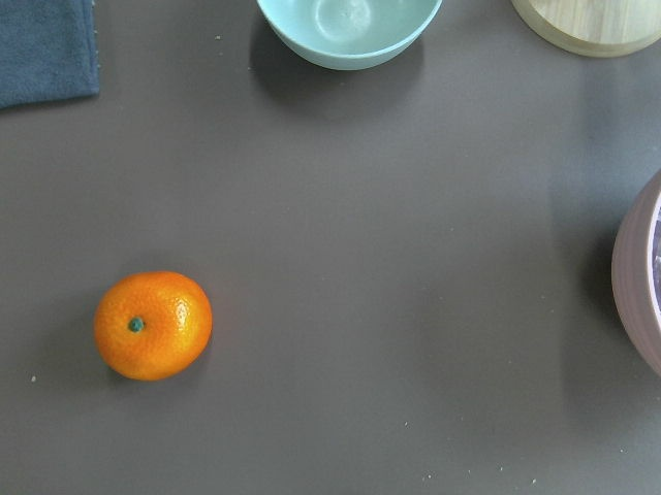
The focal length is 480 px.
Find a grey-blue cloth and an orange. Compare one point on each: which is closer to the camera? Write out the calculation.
Grey-blue cloth: at (49, 61), depth ~ 36.2 cm
Orange: at (152, 319), depth ~ 29.5 cm
Compare the depths: 29.5 < 36.2
Closer to the camera: orange
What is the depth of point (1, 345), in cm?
34.4
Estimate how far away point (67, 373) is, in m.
0.342
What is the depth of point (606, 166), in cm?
36.6
